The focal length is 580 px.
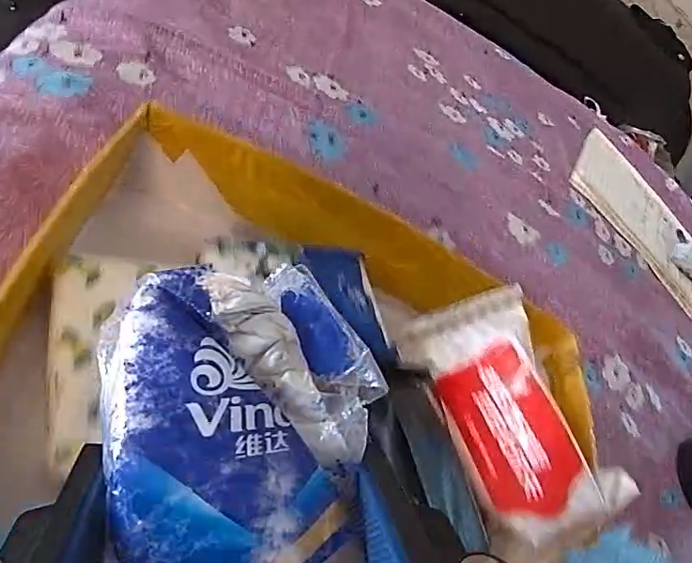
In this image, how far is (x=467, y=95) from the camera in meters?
0.509

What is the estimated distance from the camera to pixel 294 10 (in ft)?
1.424

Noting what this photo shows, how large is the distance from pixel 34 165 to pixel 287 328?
0.502ft

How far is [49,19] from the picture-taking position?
0.921ft

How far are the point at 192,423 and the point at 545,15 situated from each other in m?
1.586

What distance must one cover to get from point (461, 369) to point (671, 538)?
0.217 m

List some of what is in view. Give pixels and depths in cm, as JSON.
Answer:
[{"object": "blue tissue pack", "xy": [229, 465], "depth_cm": 9.6}]

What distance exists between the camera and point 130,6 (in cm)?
31.6

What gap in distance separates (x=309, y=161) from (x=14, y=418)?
7.93 inches

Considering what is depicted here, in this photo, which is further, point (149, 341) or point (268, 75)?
point (268, 75)

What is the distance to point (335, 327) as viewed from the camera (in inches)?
4.97

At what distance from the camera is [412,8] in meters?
0.593

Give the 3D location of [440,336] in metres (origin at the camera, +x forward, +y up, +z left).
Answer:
(0.250, -0.024, -0.042)

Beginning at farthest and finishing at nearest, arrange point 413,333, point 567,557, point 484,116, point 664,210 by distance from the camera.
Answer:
1. point 664,210
2. point 484,116
3. point 413,333
4. point 567,557

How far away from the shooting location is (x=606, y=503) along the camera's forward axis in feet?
0.664

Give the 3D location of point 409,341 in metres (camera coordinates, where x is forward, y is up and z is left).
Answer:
(0.248, -0.026, -0.028)

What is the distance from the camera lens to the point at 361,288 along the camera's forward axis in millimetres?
234

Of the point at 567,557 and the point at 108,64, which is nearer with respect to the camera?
the point at 567,557
